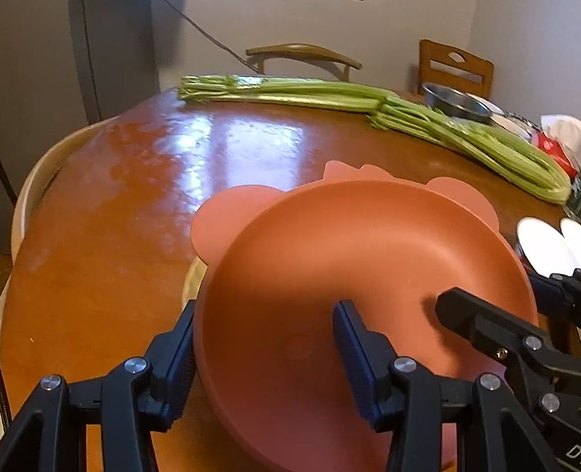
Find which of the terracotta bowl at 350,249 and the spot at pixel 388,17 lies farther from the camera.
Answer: spot at pixel 388,17
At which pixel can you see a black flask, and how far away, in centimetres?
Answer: not in the image
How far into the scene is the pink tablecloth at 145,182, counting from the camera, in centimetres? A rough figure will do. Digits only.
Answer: not in frame
